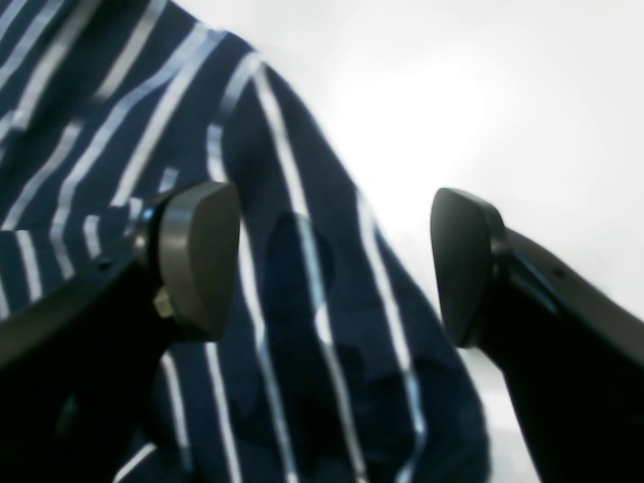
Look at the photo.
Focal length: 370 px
(1) Which has the larger distance to the camera, point (491, 287) or point (300, 399)? Answer in a sentence.
Solution: As for point (491, 287) and point (300, 399), the farther away is point (300, 399).
(2) Verify: point (638, 143) has smaller depth from the camera than point (221, 449). Yes or no?
Solution: yes
(3) Point (261, 447) — depth (mm)? Answer in a sentence.
Solution: Point (261, 447) sits 159 millimeters from the camera.
(4) Camera distance of point (6, 227) (mm)? Answer in a sentence.
Solution: Along the camera's viewing axis, point (6, 227) is 210 millimeters out.
(5) Is point (463, 449) in excess of 300 millimeters from the lens? Yes or no?
Solution: no
